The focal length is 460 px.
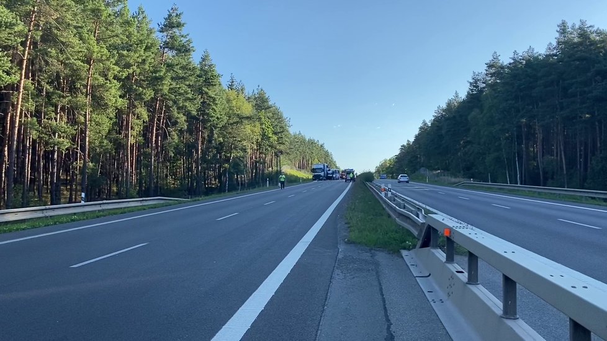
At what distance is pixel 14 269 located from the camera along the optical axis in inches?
348

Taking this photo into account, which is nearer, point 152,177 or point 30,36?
point 30,36

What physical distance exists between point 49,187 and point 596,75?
185 feet

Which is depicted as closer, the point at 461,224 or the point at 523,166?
the point at 461,224

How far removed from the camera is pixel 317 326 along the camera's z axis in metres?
5.58

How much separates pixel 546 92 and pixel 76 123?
47.1m

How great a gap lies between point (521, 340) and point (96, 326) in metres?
4.63

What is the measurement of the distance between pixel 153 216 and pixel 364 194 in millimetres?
15607

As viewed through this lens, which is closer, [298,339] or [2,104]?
[298,339]

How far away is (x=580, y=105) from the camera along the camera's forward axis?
44.4m

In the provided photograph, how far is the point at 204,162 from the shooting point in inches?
2726

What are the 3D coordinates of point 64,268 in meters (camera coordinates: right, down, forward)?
(-4.67, 1.91, 8.93)

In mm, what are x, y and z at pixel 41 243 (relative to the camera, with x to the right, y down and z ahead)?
(-7090, 1977, 12375)

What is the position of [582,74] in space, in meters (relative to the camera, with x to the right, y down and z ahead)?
(27.27, -9.37, 44.62)

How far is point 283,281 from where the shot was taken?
7.86 m

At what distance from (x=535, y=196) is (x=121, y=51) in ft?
116

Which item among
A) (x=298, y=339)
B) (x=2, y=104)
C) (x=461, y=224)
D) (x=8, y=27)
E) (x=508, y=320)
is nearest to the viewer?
(x=508, y=320)

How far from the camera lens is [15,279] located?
26.2ft

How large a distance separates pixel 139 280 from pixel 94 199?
45.9m

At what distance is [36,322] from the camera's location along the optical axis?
5633mm

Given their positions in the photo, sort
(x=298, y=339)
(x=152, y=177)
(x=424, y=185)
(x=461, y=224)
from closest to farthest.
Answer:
(x=298, y=339), (x=461, y=224), (x=152, y=177), (x=424, y=185)

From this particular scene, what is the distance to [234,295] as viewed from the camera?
6953mm

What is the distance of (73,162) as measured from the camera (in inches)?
1695
